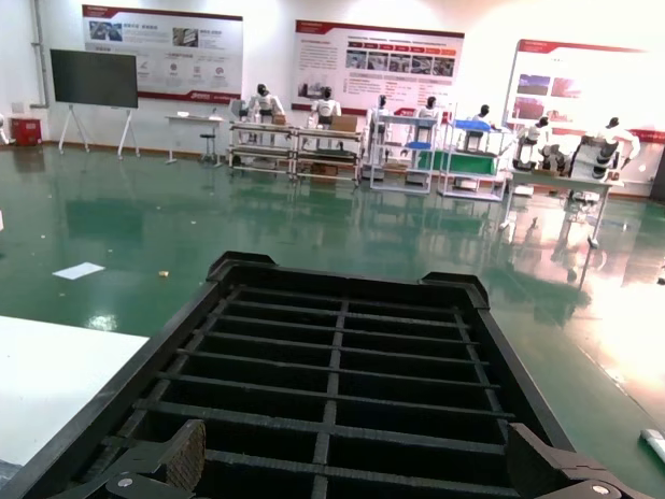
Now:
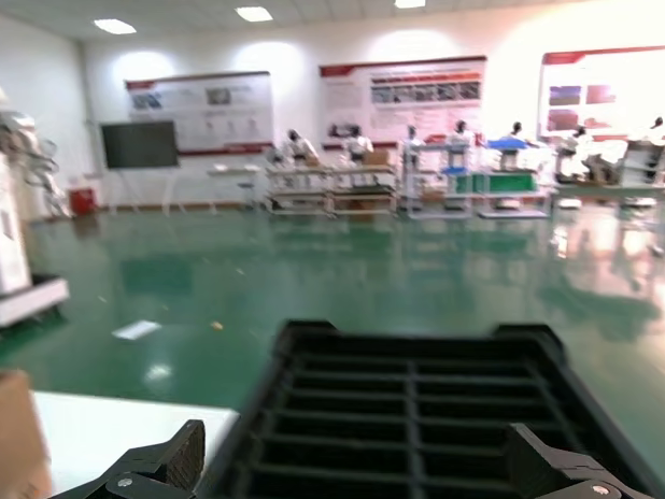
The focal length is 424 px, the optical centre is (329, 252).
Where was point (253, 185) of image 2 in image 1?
[215, 137]
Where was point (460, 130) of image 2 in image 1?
[429, 106]
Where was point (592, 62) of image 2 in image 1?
[563, 55]
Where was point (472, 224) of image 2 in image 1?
[430, 200]
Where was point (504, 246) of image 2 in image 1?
[457, 226]
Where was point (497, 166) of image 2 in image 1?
[461, 146]
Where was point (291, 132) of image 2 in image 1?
[260, 87]
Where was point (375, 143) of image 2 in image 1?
[344, 108]
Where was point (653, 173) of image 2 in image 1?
[602, 170]
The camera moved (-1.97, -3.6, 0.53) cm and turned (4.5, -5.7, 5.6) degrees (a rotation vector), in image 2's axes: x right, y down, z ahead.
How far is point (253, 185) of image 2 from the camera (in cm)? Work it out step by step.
Same point in image 1: (215, 137)
Lens distortion: small
Corrected for the turn = (215, 137) rotated by (-4.5, 5.7, -5.6) degrees = (252, 183)
Parallax in y = 183 - 185 = -2 px, too small to triangulate
Depth ~ 711.8 cm
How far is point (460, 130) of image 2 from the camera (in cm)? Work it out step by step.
Same point in image 1: (429, 106)
Lens distortion: small
Corrected for the turn = (429, 106) rotated by (-4.5, 5.7, -5.6) degrees = (458, 128)
Parallax in x = 458 - 460 = -2 px, too small to triangulate
Depth ~ 659.2 cm
